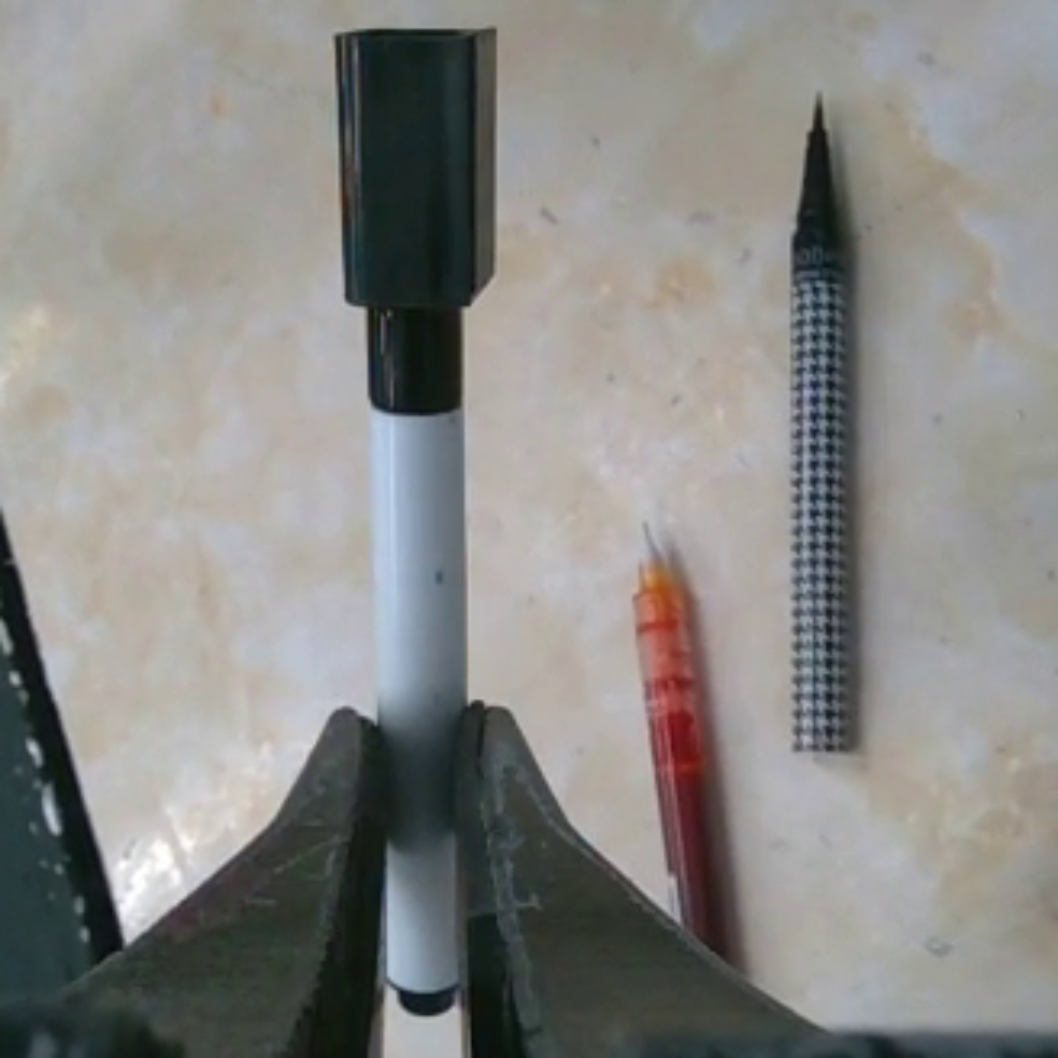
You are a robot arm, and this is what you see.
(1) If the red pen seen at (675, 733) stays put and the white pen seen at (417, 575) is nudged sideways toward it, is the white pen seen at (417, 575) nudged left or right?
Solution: Right.
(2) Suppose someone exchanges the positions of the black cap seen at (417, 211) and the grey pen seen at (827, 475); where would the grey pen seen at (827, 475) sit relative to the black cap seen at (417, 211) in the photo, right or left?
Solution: Left.
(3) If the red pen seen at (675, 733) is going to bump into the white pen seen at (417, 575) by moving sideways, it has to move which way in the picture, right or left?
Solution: Left.
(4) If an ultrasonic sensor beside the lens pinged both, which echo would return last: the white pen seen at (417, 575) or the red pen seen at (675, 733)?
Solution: The red pen.
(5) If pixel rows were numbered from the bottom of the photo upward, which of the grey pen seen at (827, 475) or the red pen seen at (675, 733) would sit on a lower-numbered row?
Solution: The red pen.
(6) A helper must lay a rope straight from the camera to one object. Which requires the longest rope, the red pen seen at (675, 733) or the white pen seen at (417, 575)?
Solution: The red pen.
